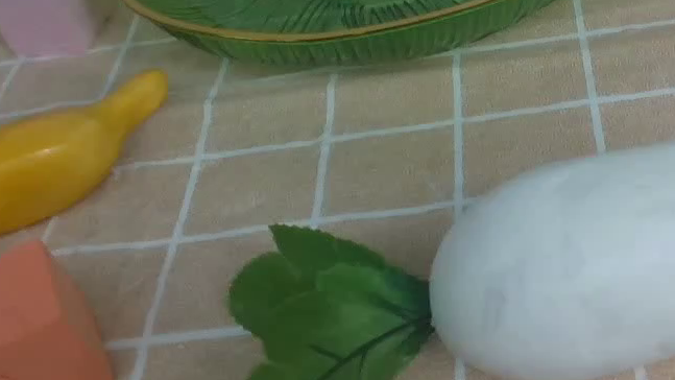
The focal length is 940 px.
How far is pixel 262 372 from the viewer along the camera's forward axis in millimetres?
254

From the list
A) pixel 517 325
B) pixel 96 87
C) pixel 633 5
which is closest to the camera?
pixel 517 325

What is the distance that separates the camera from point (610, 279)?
0.718 feet

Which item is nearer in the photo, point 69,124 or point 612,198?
point 612,198

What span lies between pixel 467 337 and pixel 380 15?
0.632 feet

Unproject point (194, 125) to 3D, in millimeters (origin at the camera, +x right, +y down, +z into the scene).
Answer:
(-54, -25, 371)

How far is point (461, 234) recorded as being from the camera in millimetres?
243

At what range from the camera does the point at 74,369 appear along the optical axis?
0.28 meters

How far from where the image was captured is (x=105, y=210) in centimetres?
35.1

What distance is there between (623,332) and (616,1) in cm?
17.8

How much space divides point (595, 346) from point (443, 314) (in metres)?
0.04

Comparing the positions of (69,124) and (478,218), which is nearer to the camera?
(478,218)

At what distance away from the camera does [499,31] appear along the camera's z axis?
0.36 meters

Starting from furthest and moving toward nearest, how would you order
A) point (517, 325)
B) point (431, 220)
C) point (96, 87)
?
1. point (96, 87)
2. point (431, 220)
3. point (517, 325)

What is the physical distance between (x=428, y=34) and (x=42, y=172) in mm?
140

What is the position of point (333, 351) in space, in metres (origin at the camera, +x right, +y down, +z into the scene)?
(-0.001, 0.042, 0.253)

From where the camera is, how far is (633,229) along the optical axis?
0.728 ft

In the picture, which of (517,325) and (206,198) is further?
(206,198)

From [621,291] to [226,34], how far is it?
17.8 centimetres

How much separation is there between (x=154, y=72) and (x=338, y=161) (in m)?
0.09

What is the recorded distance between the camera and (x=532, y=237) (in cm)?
22.6

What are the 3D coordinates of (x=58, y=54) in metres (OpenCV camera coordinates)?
(-0.121, -0.060, 0.433)

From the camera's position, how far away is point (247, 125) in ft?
1.19
